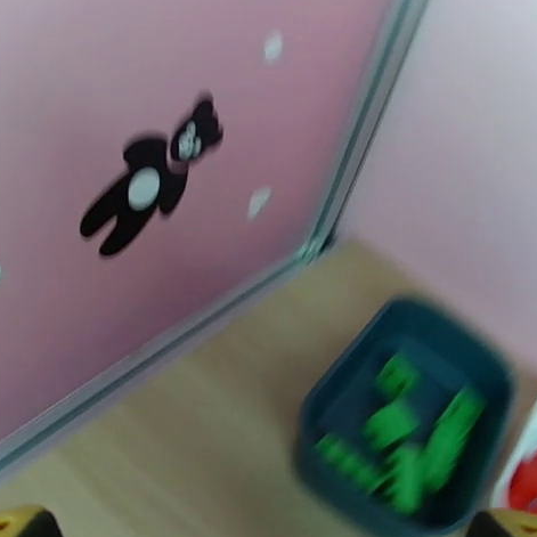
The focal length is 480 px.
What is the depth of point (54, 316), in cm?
34.8
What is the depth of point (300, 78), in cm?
41.8
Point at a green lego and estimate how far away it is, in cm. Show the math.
Position in the image: (397, 377)
Edges: (382, 391), (410, 363)
Size in the image = sqrt((410 - 382)^2 + (391 - 363)^2) = 40 px
Physical size: about 4.0 cm
Depth = focal length * physical size / size in the image = 480 * 4.0 / 40 = 48.0 cm
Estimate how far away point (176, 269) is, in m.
0.46
